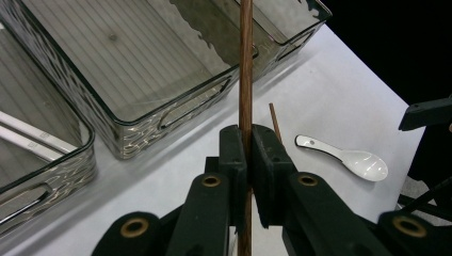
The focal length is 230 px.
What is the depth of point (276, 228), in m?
0.237
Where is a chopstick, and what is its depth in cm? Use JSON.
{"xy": [38, 134], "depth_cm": 18.3}
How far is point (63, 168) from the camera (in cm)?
13.2
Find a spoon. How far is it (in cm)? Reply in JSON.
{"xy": [362, 162], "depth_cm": 31.0}
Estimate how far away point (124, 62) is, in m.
0.251
